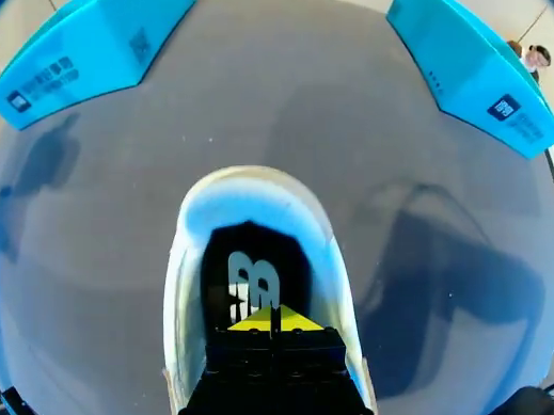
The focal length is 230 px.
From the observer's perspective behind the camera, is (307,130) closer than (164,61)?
Yes

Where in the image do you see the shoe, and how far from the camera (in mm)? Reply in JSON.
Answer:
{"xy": [186, 282], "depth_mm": 91}

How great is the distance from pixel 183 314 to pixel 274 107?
19.9cm

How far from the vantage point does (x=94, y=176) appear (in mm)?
181

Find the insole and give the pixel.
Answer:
[246,270]

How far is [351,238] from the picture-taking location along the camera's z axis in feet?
0.591

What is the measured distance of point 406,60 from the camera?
0.878ft

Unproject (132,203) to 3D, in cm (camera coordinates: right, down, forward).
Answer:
(-13.2, -0.6, 17.6)

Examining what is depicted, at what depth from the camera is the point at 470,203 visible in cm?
20.2

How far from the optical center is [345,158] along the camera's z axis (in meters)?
0.201

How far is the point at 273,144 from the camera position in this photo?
199 mm

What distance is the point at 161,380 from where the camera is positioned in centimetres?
13.4

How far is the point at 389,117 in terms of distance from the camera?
0.726 ft

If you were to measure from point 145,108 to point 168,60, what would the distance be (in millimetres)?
91

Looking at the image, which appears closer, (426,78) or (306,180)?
(306,180)

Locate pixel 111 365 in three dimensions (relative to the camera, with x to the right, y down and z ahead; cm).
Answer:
(-16.2, 14.9, 13.1)

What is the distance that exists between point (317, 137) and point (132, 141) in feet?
0.619

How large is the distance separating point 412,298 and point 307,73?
265mm

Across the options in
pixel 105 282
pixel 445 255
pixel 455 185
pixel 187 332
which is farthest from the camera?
pixel 455 185
